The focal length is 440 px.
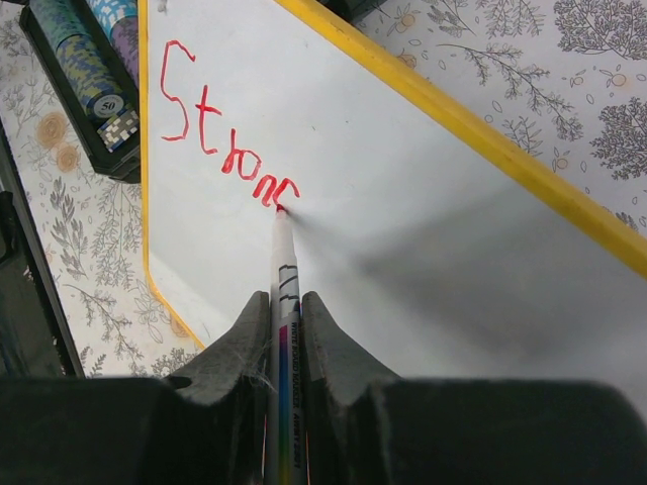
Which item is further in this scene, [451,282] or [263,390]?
[451,282]

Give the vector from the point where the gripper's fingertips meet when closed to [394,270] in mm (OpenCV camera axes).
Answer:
(38, -10, 14)

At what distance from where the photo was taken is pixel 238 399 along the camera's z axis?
6.3 cm

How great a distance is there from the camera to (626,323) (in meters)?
0.12

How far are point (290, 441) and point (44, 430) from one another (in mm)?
77

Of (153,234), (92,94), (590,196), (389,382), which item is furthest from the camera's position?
(92,94)

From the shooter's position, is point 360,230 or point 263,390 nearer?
point 263,390

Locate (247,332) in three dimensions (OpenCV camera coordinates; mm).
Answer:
(-18, 21, 102)

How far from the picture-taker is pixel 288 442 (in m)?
0.10

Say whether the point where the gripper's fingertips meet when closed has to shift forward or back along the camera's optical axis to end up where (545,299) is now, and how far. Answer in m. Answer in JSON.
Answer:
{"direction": "back", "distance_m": 0.020}

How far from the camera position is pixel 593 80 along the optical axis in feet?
1.11

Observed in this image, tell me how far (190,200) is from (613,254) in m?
0.20

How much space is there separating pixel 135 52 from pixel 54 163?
6.67 inches

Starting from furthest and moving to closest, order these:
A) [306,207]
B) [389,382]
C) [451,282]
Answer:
[306,207] → [451,282] → [389,382]

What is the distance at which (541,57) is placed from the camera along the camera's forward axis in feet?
1.14

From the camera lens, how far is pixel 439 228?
141 millimetres

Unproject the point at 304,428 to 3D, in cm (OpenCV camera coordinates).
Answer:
(-0.4, 4.2, 9.7)

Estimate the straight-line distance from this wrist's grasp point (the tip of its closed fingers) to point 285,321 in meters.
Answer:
0.02

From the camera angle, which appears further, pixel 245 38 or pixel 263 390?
pixel 245 38

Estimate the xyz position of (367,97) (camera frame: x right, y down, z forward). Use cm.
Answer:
(1.3, -4.4, 13.5)

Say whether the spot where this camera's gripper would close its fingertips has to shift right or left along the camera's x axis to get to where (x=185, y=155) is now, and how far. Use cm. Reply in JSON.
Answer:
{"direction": "left", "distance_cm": 5.9}

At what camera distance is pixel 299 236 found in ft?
0.63

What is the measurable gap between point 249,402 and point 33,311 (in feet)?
1.43

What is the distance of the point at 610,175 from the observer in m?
0.33

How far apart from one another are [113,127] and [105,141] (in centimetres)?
1.4

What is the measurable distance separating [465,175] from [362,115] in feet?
0.12

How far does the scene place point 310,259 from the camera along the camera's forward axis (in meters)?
0.19
